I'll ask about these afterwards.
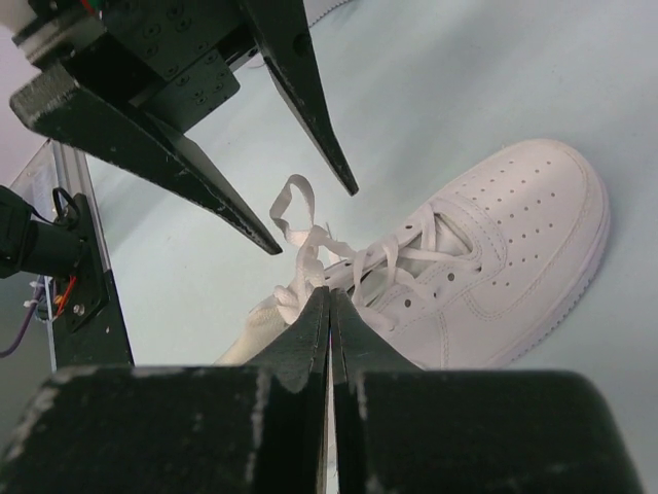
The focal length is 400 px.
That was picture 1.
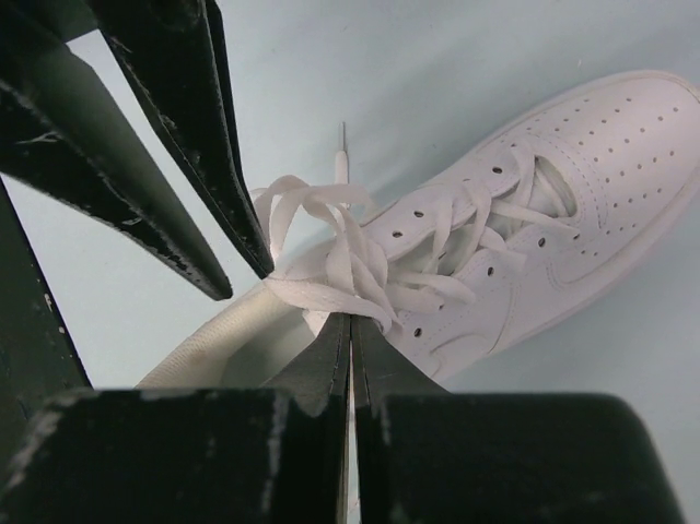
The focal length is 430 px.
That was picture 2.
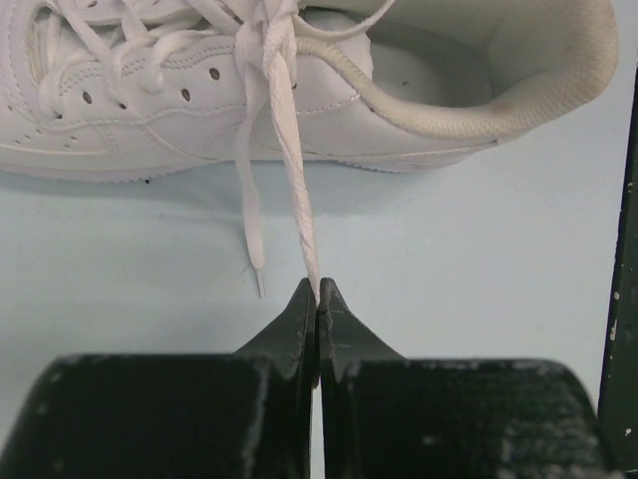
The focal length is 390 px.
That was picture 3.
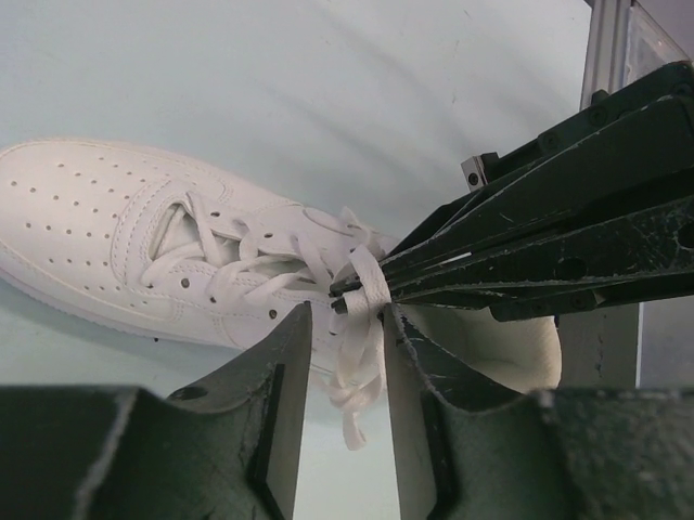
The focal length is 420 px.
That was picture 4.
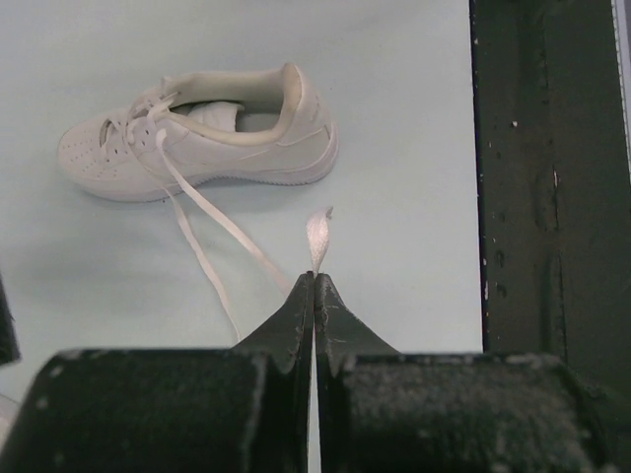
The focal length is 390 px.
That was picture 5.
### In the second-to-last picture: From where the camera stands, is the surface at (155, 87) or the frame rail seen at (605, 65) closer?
surface at (155, 87)

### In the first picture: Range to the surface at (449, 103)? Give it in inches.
12.2

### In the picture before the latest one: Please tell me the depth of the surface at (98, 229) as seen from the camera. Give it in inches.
6.9

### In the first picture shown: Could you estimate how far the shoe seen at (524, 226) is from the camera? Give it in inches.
7.9

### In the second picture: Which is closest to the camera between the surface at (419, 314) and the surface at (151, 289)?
surface at (419, 314)

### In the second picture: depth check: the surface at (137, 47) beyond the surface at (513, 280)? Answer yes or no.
No.

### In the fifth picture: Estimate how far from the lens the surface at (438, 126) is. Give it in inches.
14.3

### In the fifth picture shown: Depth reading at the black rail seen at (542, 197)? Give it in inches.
13.1

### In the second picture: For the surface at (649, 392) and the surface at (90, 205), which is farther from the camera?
surface at (649, 392)

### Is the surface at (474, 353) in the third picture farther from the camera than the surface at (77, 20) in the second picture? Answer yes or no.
Yes.

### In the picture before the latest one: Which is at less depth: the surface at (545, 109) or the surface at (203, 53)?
surface at (203, 53)

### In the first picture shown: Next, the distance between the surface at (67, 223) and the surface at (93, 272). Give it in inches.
3.9

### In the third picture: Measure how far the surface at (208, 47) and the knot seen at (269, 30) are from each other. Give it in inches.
1.0

